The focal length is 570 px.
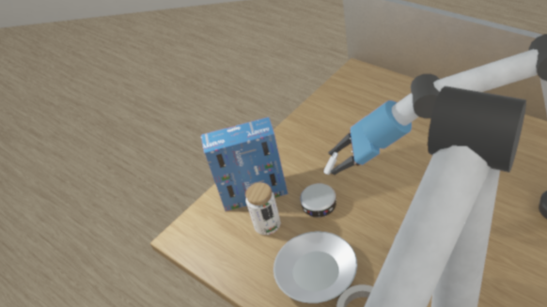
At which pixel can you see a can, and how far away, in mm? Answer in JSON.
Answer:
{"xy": [318, 200], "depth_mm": 1351}

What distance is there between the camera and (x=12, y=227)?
8.840 feet

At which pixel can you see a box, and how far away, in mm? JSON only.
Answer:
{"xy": [243, 161], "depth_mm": 1321}

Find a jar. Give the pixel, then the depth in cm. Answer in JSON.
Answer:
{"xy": [262, 208], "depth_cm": 127.7}

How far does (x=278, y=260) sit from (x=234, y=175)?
0.23 metres

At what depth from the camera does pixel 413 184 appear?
138.2cm

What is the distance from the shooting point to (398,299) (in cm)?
62.2

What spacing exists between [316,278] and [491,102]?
72.9 cm

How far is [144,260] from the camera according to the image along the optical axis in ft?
7.96

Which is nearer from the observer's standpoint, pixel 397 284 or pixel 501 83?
pixel 397 284

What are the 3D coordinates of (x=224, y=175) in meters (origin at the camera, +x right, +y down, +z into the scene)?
(-0.115, 0.050, 1.338)

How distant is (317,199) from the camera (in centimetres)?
135.4

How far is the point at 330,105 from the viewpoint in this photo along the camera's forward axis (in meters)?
1.65

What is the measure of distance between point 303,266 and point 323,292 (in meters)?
0.08

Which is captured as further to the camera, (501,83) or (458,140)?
(501,83)

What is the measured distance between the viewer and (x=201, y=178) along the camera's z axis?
271.4 centimetres

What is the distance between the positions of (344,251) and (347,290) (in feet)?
0.34

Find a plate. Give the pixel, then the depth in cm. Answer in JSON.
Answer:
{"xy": [315, 267], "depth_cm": 125.7}

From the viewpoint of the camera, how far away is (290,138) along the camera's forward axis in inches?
61.95

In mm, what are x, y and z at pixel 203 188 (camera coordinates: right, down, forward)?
(-325, 161, 2668)
